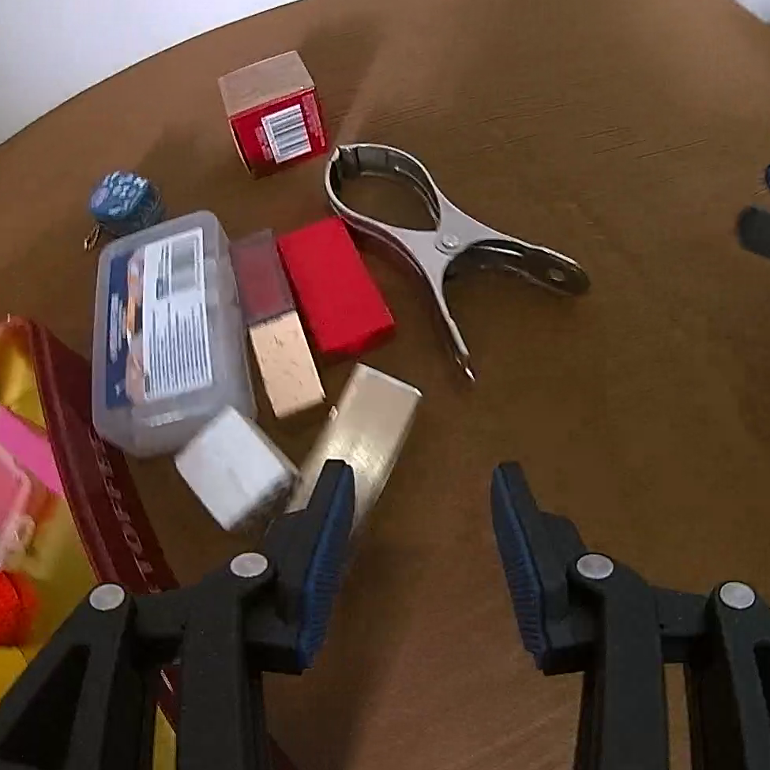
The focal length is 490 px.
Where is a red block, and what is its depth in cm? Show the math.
Location: (343, 309)
Edge pixels: (297, 305), (368, 273)
Apparent size = √((368 - 297)² + (305 - 273)²) = 78 px
Real size ≈ 2.9 cm
Distance = focal length × real size / apparent size = 490 × 2.9 / 78 = 18.2 cm
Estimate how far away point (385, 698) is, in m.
0.134
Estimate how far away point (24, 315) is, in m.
0.200
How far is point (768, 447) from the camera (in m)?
0.167
